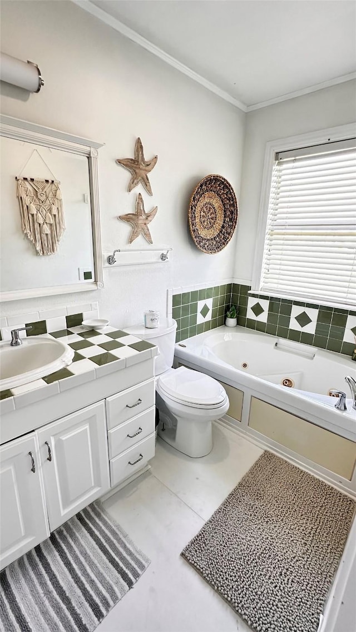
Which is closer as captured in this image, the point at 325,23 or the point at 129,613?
the point at 129,613

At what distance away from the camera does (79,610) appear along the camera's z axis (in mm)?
1118

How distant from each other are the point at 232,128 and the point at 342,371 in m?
2.22

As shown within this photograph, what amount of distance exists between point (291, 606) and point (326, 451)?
0.82 metres

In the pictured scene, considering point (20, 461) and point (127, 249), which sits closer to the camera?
point (20, 461)

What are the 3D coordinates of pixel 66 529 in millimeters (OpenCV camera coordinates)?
(-564, 1082, 1421)

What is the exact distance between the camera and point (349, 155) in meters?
2.11

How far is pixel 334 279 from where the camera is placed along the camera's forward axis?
2297 mm

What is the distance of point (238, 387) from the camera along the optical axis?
6.86 ft

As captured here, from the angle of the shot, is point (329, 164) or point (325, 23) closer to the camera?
point (325, 23)

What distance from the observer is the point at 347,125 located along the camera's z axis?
2.02m

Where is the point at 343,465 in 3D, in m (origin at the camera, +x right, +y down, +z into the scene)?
(0.99, 0.89, 1.68)

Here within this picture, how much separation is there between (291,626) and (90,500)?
968 millimetres

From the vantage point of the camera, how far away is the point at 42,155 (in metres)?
1.38

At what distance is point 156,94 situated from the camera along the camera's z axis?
71.0 inches

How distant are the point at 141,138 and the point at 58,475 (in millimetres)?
1921

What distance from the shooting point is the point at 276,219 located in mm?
2541

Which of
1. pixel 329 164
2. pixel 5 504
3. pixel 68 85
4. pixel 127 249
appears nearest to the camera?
pixel 5 504

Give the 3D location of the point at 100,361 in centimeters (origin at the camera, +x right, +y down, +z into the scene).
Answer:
(-36, 21, 130)

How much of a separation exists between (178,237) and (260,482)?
1.78 m

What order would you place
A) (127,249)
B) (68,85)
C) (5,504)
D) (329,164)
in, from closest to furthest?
(5,504) < (68,85) < (127,249) < (329,164)

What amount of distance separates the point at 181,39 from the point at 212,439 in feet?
8.43

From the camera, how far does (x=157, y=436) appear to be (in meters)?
2.06
